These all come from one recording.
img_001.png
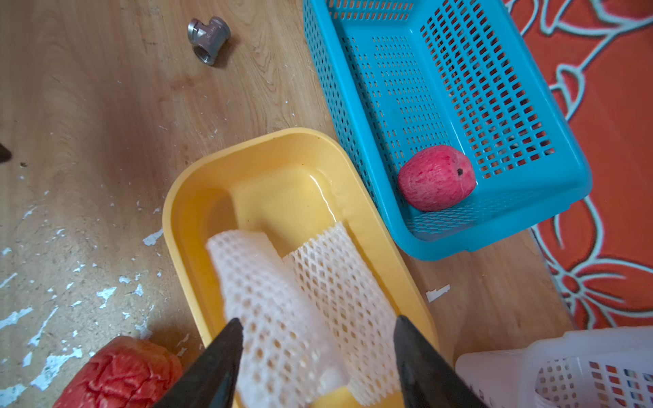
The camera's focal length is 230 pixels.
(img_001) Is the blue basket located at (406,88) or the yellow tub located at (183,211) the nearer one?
The yellow tub
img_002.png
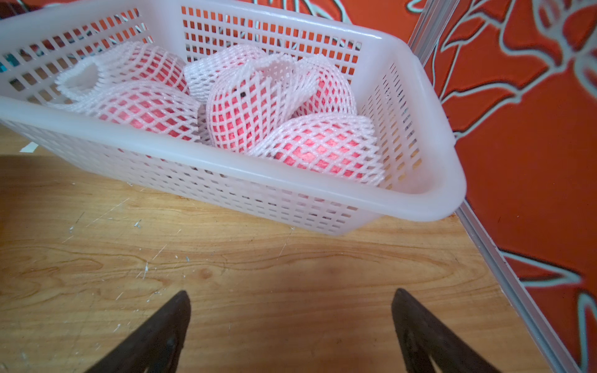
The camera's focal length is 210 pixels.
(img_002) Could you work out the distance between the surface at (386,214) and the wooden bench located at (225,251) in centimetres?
14.0 centimeters
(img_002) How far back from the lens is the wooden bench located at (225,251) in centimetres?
18.4 centimeters
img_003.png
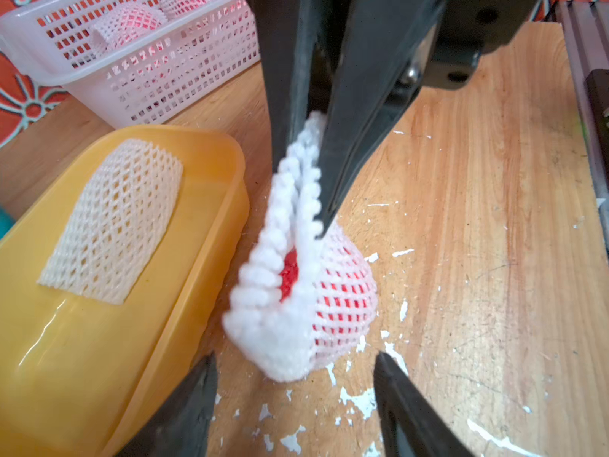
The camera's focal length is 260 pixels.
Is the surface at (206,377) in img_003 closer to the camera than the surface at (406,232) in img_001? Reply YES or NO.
YES
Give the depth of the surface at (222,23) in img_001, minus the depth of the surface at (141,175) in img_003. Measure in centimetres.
5.5 centimeters
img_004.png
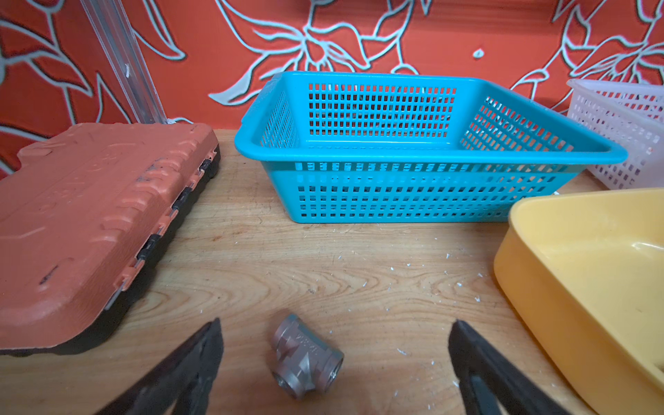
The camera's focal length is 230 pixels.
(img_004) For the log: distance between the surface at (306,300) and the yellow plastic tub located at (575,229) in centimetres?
27.7 centimeters
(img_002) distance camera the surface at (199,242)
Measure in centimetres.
18.6 centimeters
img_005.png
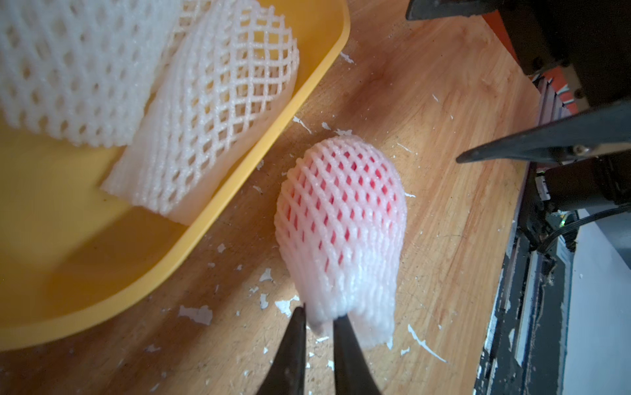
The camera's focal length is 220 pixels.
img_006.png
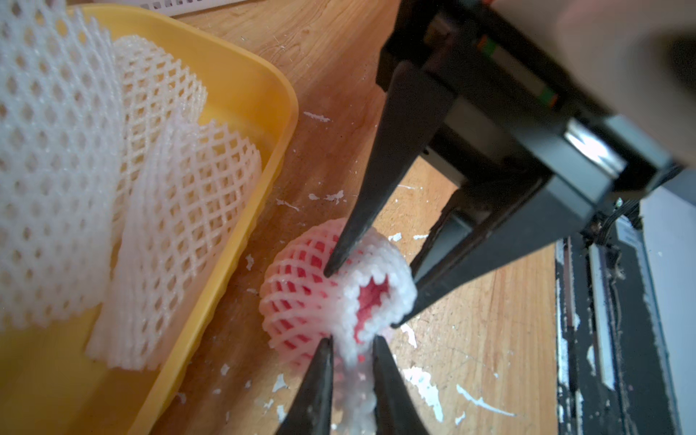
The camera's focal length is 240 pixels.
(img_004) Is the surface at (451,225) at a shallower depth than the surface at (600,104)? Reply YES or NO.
YES
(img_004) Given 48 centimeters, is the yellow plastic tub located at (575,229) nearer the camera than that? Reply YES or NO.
YES
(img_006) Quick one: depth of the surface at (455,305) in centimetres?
21.1 centimeters
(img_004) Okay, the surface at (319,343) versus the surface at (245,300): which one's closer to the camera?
The surface at (319,343)
